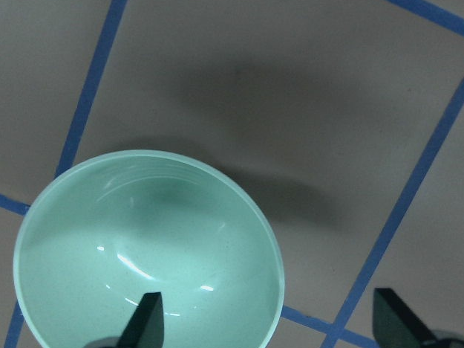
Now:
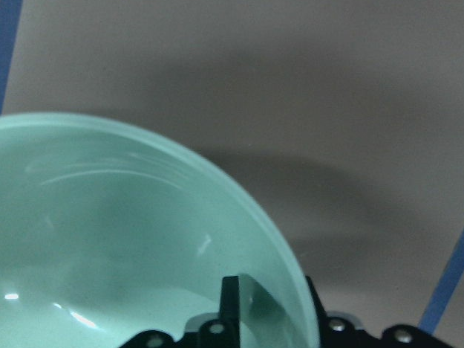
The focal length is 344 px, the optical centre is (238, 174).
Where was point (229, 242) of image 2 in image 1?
[223, 228]
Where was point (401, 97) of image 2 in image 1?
[343, 144]
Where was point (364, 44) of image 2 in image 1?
[322, 109]
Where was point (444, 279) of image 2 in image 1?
[366, 267]
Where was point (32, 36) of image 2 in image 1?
[108, 84]
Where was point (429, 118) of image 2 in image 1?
[361, 159]
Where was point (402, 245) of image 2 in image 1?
[338, 241]
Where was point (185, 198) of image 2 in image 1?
[197, 197]
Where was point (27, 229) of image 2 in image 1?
[95, 208]
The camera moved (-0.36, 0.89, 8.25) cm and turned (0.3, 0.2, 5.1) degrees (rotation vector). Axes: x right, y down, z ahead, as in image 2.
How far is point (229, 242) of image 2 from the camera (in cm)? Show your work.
In image 1: (223, 228)
Lens distortion: small
Without the rotation = (223, 228) rotated by (-0.3, -0.2, -5.1) degrees = (227, 231)
Disparity in y = 231 − 242 = -11 px
Pixels from centre = 231 − 174 = 57 px
Depth = (focal length × move down − pixels from centre × move ahead) ÷ disparity = (344 × 0.89 − 57 × 8.25) ÷ (-11) = (306.16 − 470.25) ÷ (-11) = -164.09 ÷ (-11) = 14.9 cm
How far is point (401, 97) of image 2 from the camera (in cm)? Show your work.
In image 1: (343, 144)
Lens distortion: small
Without the rotation = (343, 144) rotated by (-0.3, -0.2, -5.1) degrees = (339, 137)
Disparity in x = 339 − 401 = -62 px
Pixels from centre = 339 − 238 = 101 px
Depth = (focal length × move right − pixels from centre × move ahead) ÷ disparity = (344 × (-0.36) − 101 × 8.25) ÷ (-62) = (-123.84 − 833.25) ÷ (-62) = -957.09 ÷ (-62) = 15.4 cm
